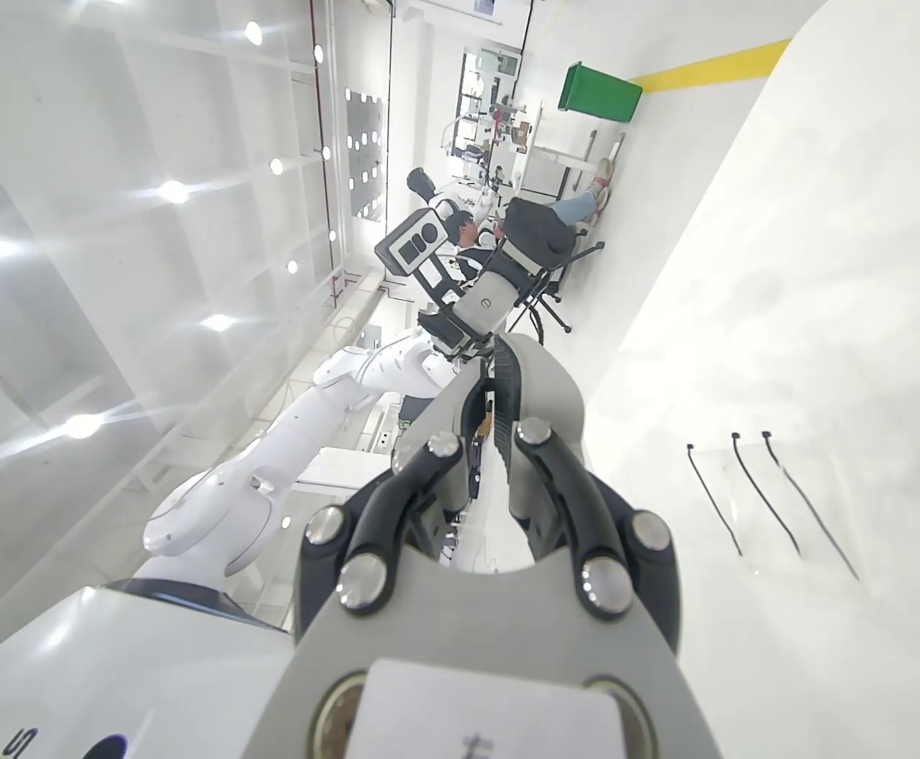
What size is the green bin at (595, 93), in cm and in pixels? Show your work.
Actual span ≈ 49.4 cm
Opposite edges: (564, 83), (635, 110)
Span in pixels = √((635 − 564)² + (110 − 83)²) = 76 px
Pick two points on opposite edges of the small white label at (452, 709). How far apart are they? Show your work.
Actual span ≈ 3.7 cm
Opposite edges: (359, 709), (617, 709)
Span in pixels = 617 − 359 = 258 px
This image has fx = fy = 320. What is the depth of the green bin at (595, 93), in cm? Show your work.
Depth = focal length × actual span / span in pixels = 320 × 49.4 / 76 = 208.0 cm
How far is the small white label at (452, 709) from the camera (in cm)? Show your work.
Depth = focal length × actual span / span in pixels = 320 × 3.7 / 258 = 4.6 cm
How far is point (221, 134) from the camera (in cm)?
407.8
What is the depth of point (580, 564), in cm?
5.9
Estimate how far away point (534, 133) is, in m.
2.24
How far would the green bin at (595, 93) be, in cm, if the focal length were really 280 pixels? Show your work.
Depth = focal length × actual span / span in pixels = 280 × 49.4 / 76 = 182.0 cm
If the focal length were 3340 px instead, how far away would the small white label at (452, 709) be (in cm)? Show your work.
Depth = focal length × actual span / span in pixels = 3340 × 3.7 / 258 = 47.9 cm
